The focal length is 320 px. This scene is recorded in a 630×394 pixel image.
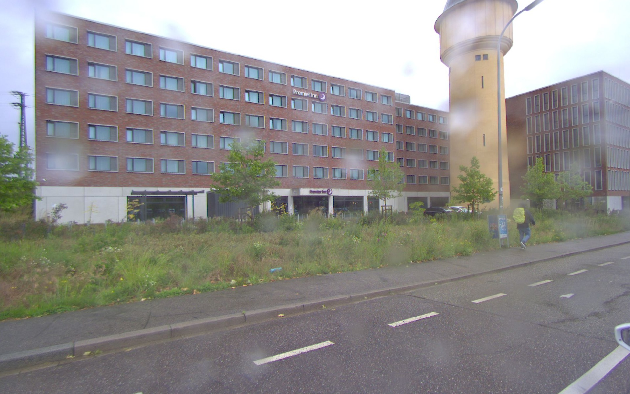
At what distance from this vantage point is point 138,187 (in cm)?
3434

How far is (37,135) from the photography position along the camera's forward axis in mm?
30164

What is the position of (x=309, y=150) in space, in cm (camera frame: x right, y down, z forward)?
(-115, -663, 4553)

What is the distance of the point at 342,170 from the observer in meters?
48.5

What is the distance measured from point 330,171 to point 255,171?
32.1m

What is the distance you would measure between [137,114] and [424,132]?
165 feet

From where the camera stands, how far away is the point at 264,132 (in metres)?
42.0

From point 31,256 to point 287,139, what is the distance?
37.5 m

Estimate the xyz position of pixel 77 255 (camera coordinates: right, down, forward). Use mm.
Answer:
(-5824, 1320, 7845)

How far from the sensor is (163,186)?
35.6 meters

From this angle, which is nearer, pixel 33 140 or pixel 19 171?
pixel 19 171

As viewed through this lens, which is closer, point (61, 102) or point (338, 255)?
point (338, 255)

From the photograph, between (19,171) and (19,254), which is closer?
(19,254)

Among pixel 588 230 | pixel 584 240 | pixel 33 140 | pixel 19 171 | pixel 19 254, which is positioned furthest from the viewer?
pixel 33 140

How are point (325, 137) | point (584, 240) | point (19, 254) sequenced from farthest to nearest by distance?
point (325, 137)
point (584, 240)
point (19, 254)

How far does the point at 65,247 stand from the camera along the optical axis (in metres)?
9.34

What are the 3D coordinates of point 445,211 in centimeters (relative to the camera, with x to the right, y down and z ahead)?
(1072, 100, 2711)

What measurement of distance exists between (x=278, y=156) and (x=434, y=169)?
120 feet

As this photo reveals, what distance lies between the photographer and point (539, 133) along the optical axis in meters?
56.2

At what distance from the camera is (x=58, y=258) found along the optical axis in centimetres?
770

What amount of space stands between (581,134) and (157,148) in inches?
2433

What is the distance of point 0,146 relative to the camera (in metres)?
12.6

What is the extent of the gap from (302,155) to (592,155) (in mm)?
45099
